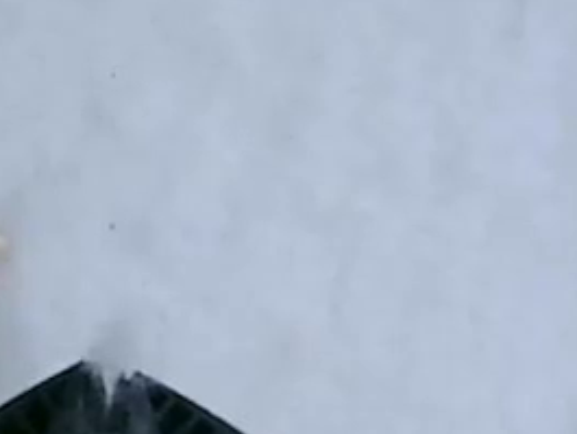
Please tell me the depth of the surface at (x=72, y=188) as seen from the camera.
roughly 16.1 cm
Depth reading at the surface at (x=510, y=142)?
roughly 20.0 cm
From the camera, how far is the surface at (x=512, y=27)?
roughly 20.7 cm
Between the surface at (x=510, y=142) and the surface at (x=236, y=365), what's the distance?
roughly 7.3 cm
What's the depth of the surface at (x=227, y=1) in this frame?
roughly 18.2 cm
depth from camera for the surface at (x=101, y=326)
roughly 15.8 cm
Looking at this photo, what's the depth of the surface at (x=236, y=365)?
roughly 16.6 cm
